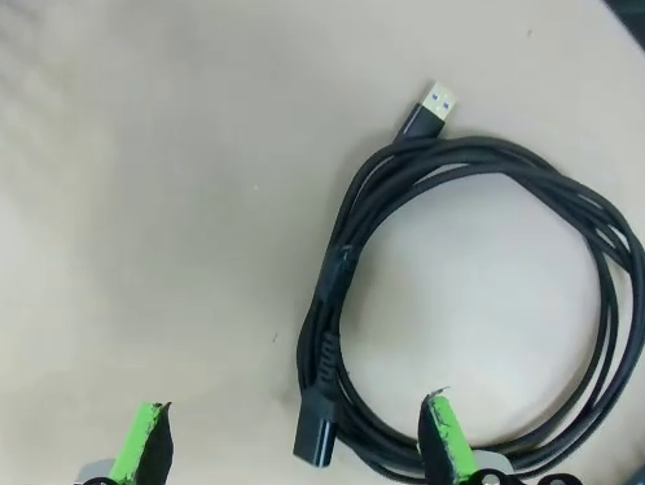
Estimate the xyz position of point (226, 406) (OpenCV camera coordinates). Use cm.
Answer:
(-4.5, 7.8, 21.1)

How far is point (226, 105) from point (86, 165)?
0.069m

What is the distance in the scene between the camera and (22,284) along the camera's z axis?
0.199 metres

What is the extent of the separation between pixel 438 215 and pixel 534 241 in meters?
0.048

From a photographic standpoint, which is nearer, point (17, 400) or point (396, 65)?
point (396, 65)

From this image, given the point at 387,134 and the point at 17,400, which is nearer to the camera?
the point at 387,134

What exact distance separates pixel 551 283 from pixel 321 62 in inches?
5.56

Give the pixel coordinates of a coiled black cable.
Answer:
(485,320)

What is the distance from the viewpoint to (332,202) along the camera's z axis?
0.637ft

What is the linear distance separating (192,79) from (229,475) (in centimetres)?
19.2

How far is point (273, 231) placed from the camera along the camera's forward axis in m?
0.196

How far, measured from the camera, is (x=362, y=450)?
203 millimetres

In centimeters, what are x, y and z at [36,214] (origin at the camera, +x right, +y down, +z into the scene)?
(-13.4, -1.5, 19.3)

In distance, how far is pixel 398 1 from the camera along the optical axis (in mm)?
180

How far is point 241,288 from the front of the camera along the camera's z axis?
20.0cm

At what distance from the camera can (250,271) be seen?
0.199 meters

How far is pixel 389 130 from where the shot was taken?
0.622 feet
